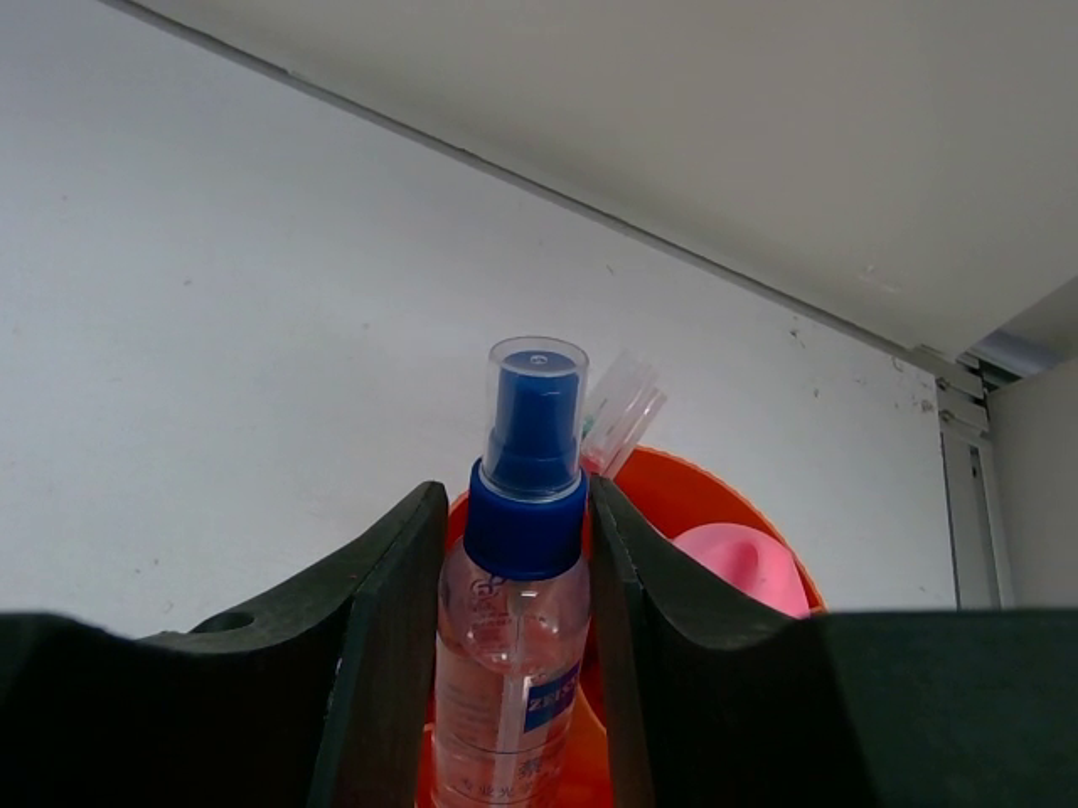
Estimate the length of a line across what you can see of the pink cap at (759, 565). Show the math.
True span ≈ 2.8 cm
Endpoints: (699, 525), (805, 596)
Apparent span = sqrt((805 - 699)^2 + (596 - 525)^2) = 128 px
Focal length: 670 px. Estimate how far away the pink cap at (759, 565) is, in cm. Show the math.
Depth = focal length * true span / apparent span = 670 * 2.8 / 128 = 14.7 cm
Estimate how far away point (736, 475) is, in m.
0.363
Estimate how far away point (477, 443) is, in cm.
32.5
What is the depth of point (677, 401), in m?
0.377
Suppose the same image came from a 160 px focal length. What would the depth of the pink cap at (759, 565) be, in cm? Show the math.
Depth = focal length * true span / apparent span = 160 * 2.8 / 128 = 3.5 cm
